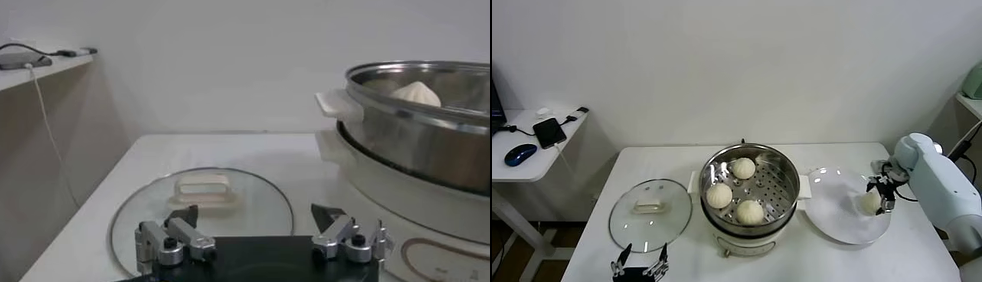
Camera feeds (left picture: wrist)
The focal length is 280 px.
From the camera's viewpoint, the closer of point (126, 86) and the beige handle at (203, 189) is the beige handle at (203, 189).
The camera depth at point (240, 52) is 68.3 centimetres.
The vector from point (266, 76) to the beige handle at (203, 189) has a length of 37.1 centimetres.
